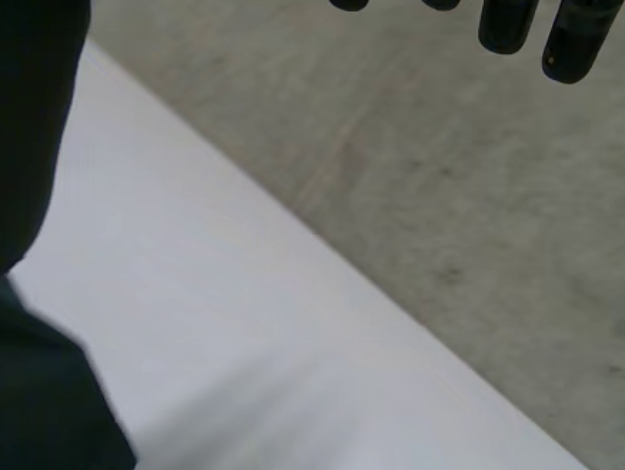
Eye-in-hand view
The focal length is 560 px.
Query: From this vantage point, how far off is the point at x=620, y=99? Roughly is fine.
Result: approx. 0.56 m
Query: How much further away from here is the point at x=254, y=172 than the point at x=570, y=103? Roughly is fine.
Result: approx. 0.18 m
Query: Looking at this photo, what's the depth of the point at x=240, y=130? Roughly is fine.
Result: approx. 0.76 m
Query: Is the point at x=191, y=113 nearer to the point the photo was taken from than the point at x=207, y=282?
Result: no
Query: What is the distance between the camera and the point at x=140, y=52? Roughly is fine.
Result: approx. 0.82 m
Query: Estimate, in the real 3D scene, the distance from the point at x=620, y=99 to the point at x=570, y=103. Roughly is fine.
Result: approx. 0.05 m
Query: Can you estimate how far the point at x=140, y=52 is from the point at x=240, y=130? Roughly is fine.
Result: approx. 0.21 m
